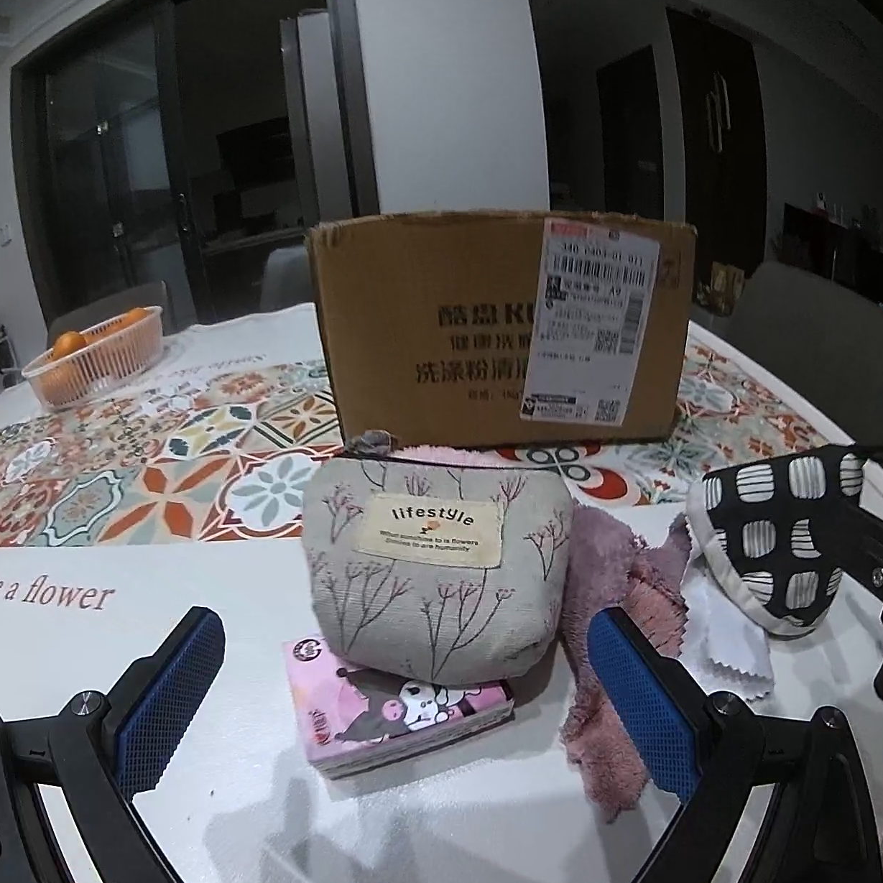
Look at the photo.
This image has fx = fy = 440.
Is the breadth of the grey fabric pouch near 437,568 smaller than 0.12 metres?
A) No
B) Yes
B
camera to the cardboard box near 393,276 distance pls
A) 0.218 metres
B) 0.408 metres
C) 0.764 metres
A
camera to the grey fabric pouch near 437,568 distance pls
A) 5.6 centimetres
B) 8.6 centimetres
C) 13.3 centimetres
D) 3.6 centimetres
C
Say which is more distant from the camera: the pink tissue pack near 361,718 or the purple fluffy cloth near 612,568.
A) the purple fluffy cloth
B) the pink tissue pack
A
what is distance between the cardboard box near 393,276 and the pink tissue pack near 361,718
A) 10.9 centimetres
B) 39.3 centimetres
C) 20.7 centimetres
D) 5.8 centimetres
C
